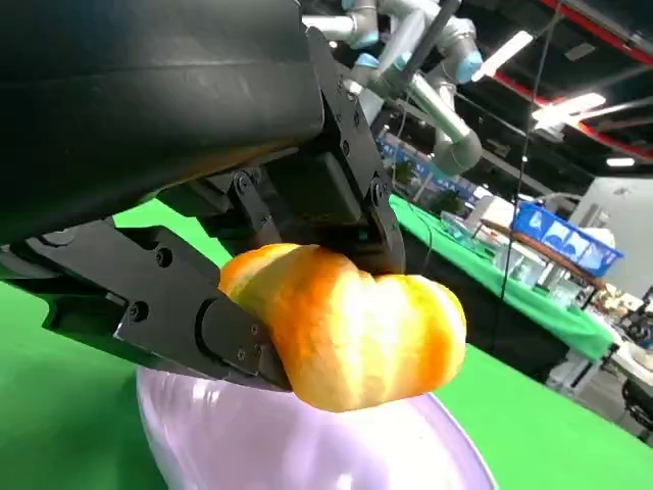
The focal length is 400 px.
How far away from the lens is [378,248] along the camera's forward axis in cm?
13.7

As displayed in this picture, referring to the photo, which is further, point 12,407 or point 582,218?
point 582,218

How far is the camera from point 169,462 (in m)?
0.12

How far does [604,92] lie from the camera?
5008 millimetres

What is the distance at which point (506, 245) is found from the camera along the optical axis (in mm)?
867

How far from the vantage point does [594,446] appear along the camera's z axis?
16.33 inches

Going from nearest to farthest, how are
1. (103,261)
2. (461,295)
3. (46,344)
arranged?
(103,261), (46,344), (461,295)

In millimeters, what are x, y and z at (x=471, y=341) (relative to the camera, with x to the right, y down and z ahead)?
(303, 206, 869)

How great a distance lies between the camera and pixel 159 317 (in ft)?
0.29

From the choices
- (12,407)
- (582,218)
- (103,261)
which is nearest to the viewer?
(103,261)

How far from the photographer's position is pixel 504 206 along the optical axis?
201.4cm

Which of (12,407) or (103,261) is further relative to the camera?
(12,407)

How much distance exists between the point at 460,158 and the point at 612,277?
626 mm

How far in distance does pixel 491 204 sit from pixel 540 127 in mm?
4376

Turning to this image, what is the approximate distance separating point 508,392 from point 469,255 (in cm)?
44.3

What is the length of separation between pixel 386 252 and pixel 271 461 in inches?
4.32

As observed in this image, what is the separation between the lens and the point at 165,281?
0.09 metres

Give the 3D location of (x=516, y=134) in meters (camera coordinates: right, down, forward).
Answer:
(2.616, -1.598, 5.660)

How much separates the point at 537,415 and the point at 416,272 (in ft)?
1.49

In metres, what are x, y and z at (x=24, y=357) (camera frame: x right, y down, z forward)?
(-0.123, 0.045, 0.160)

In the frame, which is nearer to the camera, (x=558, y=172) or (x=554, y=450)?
(x=554, y=450)

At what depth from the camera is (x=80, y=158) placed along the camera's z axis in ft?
0.18

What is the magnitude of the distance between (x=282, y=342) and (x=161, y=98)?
0.08 metres
